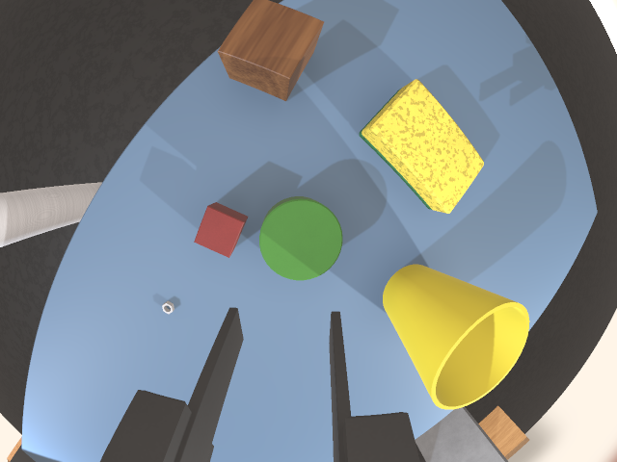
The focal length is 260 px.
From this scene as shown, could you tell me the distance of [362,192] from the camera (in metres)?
0.207

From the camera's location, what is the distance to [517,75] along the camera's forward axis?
0.662ft

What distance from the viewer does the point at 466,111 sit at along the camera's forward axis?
0.668ft

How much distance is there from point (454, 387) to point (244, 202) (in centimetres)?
21.2

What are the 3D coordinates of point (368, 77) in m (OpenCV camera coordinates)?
(0.050, -0.127, 0.188)

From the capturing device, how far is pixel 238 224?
0.172 metres

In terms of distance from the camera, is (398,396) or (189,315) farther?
(398,396)

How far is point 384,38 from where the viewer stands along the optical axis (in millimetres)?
182

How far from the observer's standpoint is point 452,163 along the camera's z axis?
0.586 feet

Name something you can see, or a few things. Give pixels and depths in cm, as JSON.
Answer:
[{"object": "sponge", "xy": [423, 146], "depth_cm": 17.3}, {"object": "cup", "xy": [443, 321], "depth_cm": 13.3}, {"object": "nut", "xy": [166, 309], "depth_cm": 20.3}, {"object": "cube", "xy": [220, 229], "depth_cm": 17.1}, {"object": "cylinder", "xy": [300, 238], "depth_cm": 18.0}]

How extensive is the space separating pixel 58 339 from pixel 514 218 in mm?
559

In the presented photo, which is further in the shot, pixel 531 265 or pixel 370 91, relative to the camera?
pixel 531 265

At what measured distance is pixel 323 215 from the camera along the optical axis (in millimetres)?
178

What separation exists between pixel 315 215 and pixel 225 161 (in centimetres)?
8.1

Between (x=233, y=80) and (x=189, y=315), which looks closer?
(x=233, y=80)

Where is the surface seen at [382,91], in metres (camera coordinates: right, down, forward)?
(0.061, -0.116, 0.192)

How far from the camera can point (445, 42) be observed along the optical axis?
187 mm

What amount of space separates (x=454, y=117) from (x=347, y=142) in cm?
11.2
